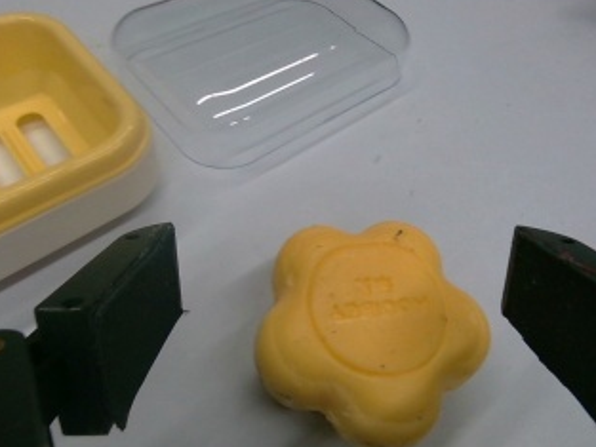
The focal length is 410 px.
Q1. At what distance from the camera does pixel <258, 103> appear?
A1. ~19.7 cm

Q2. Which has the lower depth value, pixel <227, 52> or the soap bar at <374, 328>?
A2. The soap bar at <374, 328>

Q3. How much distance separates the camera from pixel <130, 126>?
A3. ~13.3 cm

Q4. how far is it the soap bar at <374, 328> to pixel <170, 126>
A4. ~12.9 cm

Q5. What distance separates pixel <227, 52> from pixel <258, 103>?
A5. ~4.3 cm

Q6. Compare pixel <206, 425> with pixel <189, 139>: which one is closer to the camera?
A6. Pixel <206, 425>

